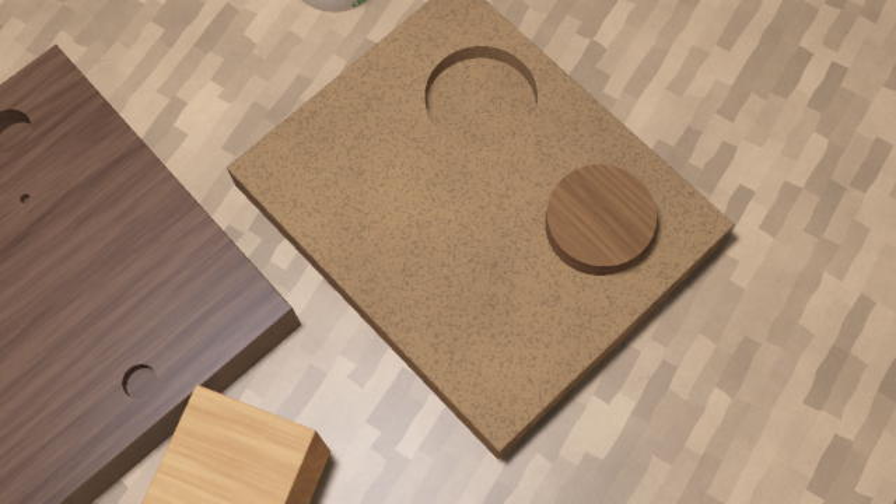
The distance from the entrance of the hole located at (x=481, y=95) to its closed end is 0.011 m.
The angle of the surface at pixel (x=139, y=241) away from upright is 90°.
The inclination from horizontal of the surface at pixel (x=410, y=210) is 0°.
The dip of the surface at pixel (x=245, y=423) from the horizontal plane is 0°.
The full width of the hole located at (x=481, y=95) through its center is 0.051 m.
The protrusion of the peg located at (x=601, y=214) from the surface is 0.013 m.
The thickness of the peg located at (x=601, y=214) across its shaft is 0.046 m.
